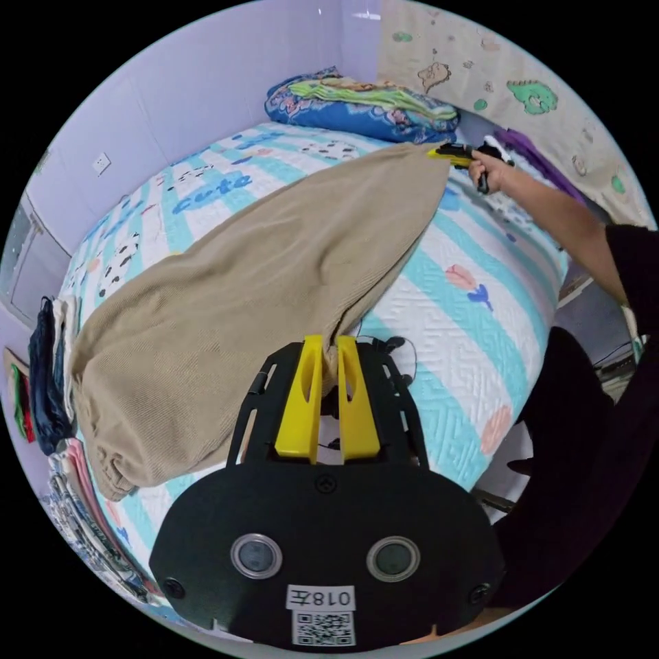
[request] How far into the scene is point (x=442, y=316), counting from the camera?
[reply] 234 millimetres
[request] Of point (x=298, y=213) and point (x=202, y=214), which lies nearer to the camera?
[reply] point (x=298, y=213)
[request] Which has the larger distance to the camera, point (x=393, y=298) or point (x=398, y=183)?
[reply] point (x=398, y=183)
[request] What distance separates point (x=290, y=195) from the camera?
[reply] 313 millimetres
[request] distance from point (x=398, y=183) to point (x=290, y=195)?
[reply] 243 millimetres
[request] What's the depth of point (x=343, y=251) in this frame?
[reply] 263 millimetres
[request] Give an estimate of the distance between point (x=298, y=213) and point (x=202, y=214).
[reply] 258 millimetres
